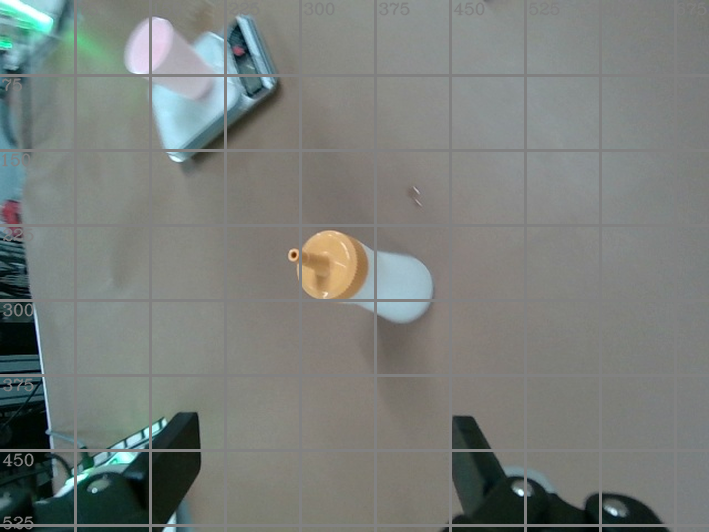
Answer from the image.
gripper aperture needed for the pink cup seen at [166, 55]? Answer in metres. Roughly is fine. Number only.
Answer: 0.07
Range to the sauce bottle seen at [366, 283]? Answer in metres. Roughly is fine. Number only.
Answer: 0.33
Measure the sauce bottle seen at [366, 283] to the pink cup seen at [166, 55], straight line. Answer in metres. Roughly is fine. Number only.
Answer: 0.41
